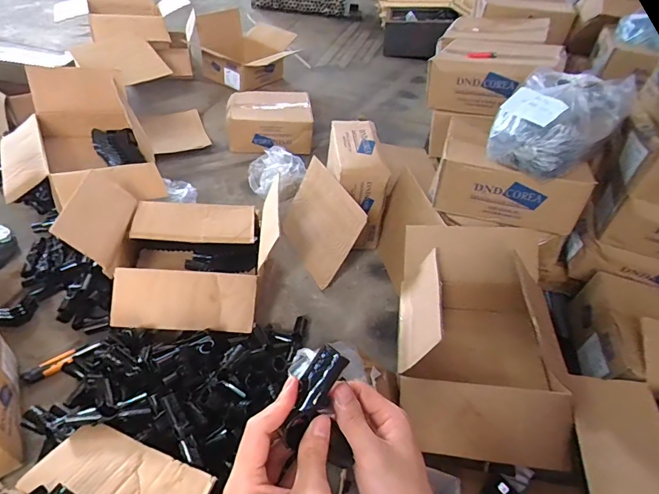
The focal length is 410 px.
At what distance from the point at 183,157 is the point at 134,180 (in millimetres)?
439

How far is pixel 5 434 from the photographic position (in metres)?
0.68

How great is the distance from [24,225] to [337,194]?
929 millimetres

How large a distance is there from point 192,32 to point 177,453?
7.071 ft

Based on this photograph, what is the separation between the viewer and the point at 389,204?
1.26 meters

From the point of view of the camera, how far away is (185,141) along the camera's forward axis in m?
1.63

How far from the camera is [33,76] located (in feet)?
4.20

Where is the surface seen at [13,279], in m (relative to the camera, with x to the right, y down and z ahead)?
(-0.830, 0.085, 1.070)

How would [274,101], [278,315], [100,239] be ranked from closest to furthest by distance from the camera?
[100,239] < [278,315] < [274,101]

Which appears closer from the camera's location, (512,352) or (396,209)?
(512,352)

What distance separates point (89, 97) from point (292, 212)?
32.42 inches

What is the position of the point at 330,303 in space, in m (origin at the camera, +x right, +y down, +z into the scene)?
(0.003, 0.152, 1.099)

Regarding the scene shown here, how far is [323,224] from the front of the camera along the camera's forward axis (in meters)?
1.15

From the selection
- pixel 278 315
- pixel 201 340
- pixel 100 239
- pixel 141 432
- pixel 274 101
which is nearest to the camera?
pixel 141 432

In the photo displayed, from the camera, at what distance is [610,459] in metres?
0.63

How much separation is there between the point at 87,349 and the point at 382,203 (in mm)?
834

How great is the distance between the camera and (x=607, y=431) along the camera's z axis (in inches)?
26.58

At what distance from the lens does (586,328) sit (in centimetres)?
93.2

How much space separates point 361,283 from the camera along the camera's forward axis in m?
1.16

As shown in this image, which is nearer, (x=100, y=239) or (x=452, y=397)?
(x=452, y=397)

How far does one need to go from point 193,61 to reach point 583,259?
2.09 metres

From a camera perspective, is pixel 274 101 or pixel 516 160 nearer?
pixel 516 160

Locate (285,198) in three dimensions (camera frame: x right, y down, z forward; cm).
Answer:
(-14.9, -16.4, 138.5)
